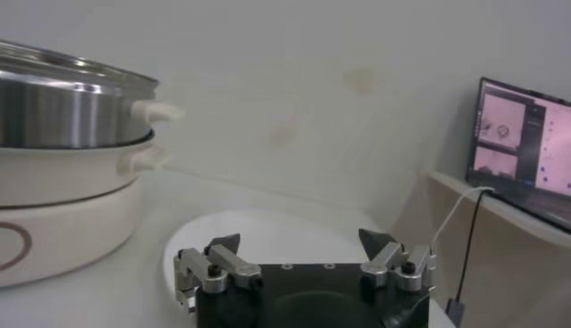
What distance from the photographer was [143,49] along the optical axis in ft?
2.195

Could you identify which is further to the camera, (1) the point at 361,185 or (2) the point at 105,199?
(1) the point at 361,185

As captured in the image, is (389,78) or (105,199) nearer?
(105,199)

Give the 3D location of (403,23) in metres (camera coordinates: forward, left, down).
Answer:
(0.692, -0.275, -0.346)

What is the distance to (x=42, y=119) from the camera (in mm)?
259

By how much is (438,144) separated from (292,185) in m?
0.405

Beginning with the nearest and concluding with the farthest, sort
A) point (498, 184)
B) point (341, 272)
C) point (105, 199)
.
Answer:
1. point (341, 272)
2. point (105, 199)
3. point (498, 184)

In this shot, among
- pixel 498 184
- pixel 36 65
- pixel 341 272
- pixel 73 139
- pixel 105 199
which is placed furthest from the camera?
pixel 498 184

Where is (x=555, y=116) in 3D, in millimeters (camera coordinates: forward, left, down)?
(736, -677, -135)

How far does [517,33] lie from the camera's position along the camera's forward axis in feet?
2.365

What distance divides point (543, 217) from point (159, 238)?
620 mm

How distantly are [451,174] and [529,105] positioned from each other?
0.244m

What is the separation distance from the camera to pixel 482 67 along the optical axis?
0.735m

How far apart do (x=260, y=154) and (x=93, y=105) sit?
18.48 inches

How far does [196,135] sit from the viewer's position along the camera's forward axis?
2.349 ft

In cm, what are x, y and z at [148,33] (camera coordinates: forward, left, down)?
(66.1, 31.5, -30.8)

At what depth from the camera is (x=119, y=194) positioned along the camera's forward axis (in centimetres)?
35.6

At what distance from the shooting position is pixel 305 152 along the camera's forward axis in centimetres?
75.1

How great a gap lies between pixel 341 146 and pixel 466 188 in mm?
297

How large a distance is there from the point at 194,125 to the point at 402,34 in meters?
0.545

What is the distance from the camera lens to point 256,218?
1.756ft

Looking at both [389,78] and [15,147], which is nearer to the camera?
[15,147]

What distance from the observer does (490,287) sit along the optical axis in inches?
20.36
